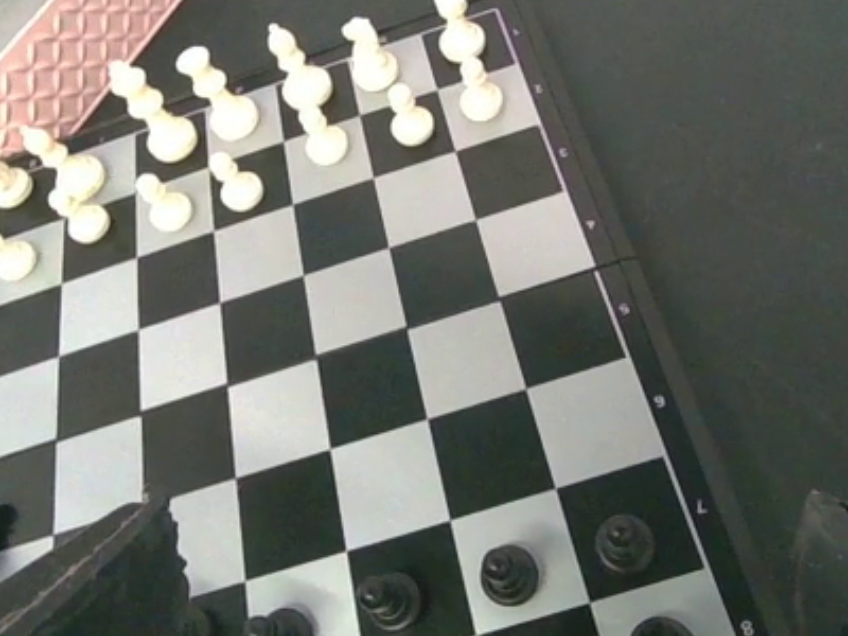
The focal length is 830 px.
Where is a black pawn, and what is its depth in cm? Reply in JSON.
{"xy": [626, 548], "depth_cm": 21.7}
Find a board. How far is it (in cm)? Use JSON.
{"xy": [399, 367], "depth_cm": 26.3}
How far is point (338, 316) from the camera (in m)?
0.278
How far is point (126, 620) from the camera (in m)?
0.080
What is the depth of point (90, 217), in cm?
31.6
